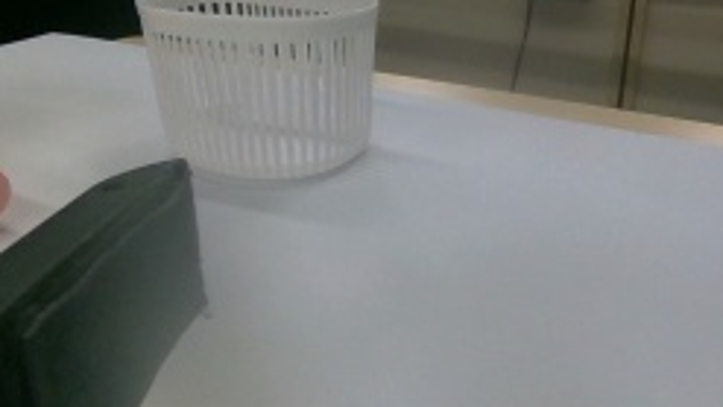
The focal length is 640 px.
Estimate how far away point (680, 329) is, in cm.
24.9
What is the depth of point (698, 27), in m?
1.45
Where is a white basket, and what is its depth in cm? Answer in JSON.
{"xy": [259, 45], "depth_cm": 32.3}
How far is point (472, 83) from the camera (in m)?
1.68
